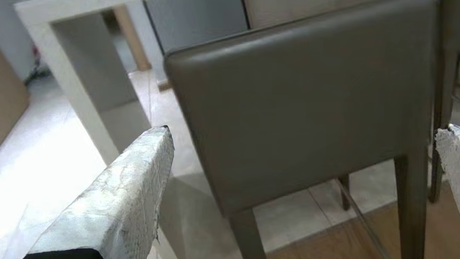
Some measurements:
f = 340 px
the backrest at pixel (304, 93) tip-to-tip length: 35.9 centimetres
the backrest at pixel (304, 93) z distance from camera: 45.7 centimetres
